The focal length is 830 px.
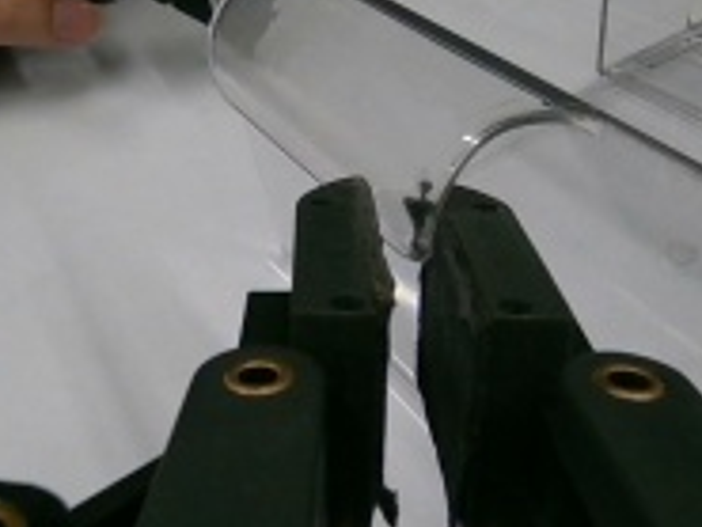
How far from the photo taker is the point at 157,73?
1.025ft

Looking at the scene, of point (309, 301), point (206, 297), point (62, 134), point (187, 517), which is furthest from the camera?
point (62, 134)

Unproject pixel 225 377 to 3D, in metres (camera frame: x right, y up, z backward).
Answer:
(-0.011, -0.010, -0.074)

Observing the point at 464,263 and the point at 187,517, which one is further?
the point at 464,263

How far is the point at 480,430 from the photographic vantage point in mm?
83

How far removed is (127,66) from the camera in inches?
12.58

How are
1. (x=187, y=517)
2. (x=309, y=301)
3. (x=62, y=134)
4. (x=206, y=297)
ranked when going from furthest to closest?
(x=62, y=134) → (x=206, y=297) → (x=309, y=301) → (x=187, y=517)

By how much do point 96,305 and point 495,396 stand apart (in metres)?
0.163

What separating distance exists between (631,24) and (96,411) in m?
0.201

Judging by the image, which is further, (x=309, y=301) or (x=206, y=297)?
(x=206, y=297)

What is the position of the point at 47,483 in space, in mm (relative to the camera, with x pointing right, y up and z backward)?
(-67, -49, -183)

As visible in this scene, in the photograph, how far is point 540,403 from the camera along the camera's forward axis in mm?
81

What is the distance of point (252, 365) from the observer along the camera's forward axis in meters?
0.076

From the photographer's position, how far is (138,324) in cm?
21.5

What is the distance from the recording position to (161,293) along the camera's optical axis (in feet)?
0.731

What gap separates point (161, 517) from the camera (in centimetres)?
5.8

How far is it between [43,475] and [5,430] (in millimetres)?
19

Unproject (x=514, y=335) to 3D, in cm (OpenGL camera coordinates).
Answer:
(1.5, -0.7, -7.9)

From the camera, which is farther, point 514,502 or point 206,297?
point 206,297

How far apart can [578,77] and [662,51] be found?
30 millimetres

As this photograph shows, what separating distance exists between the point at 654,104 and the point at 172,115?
6.39 inches

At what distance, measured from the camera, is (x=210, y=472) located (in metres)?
0.062

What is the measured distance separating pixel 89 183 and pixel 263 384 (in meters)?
0.207
